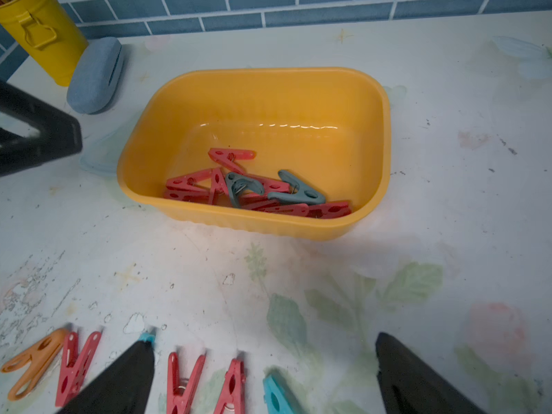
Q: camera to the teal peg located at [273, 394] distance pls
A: Around 0.176 metres.
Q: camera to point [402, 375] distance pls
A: Around 0.077 metres.
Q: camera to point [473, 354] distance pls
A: Around 0.186 metres.
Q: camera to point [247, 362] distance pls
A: Around 0.194 metres.
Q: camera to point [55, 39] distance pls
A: Around 0.356 metres.
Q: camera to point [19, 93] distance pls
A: Around 0.082 metres.
